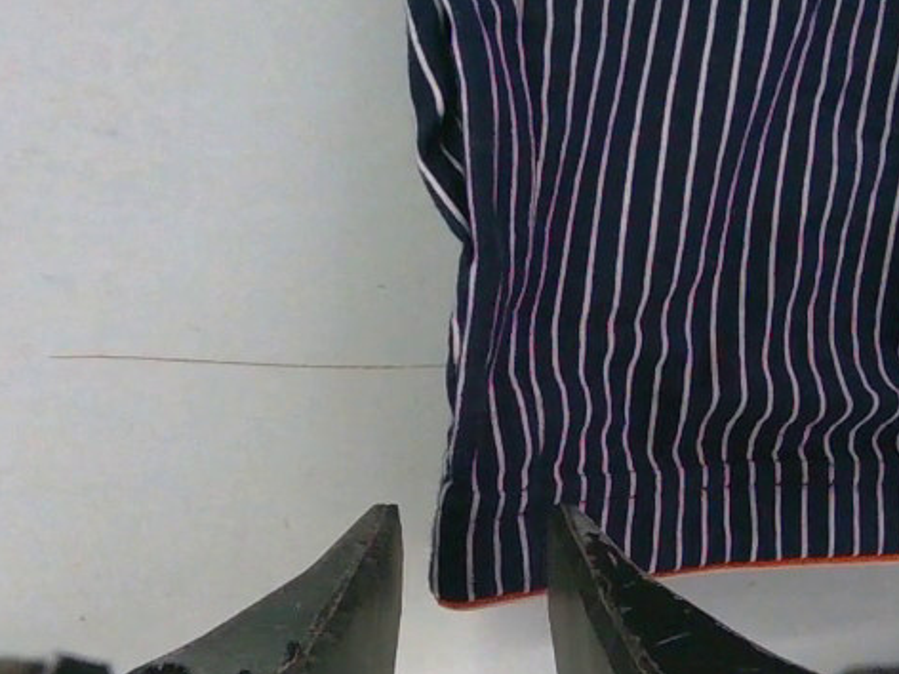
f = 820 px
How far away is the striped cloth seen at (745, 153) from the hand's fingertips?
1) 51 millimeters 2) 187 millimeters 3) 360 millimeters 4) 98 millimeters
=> 4)
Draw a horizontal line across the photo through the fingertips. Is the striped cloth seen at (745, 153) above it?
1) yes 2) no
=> 1)
